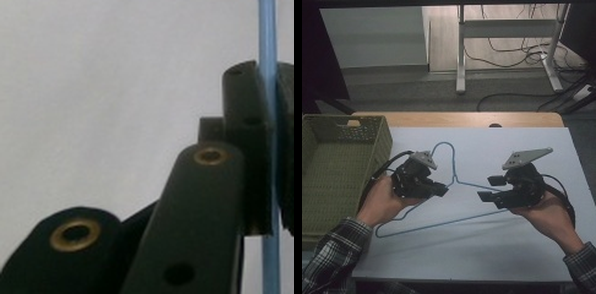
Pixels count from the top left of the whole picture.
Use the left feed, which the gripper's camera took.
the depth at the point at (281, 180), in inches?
3.6 inches
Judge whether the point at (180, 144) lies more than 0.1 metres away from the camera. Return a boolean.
True
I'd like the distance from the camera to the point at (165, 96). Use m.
0.247 metres
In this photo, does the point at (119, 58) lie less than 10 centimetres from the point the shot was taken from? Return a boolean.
False
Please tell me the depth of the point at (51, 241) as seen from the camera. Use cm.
6.8 centimetres
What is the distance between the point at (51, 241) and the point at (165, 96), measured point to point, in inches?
7.3 inches
